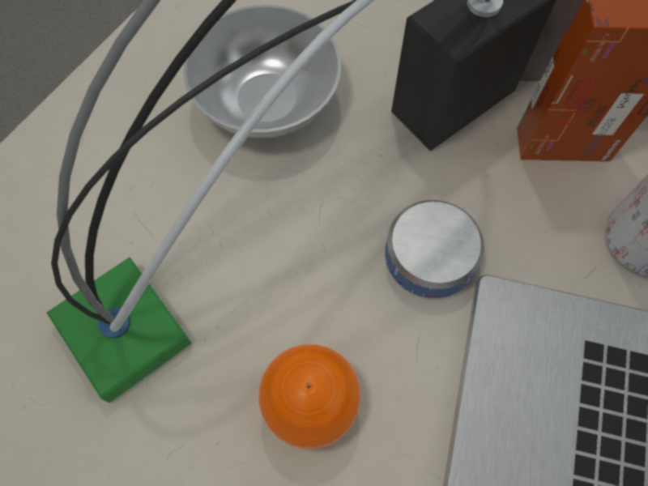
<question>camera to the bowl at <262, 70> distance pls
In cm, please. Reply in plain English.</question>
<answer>Its depth is about 65.6 cm.</answer>
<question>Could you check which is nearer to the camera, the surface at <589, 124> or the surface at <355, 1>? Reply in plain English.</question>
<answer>The surface at <355, 1>, I think.</answer>
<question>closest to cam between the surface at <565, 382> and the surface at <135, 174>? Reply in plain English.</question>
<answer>The closer one is the surface at <565, 382>.</answer>
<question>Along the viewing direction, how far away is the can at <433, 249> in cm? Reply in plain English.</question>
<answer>Approximately 54.2 cm.</answer>
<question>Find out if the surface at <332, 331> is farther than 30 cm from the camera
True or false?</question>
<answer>True.</answer>
